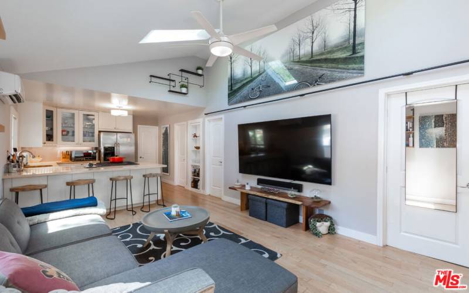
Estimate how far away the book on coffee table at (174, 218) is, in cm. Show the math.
Opposite edges: (164, 216), (190, 213)
True size ~ 33.1 cm
Size in pixels = sqrt((190 - 164)**2 + (216 - 213)**2) = 26 px
Focal length ~ 210 px
Distance from the camera = focal length * true size / size in pixels = 210 * 33.1 / 26 = 267.3 cm
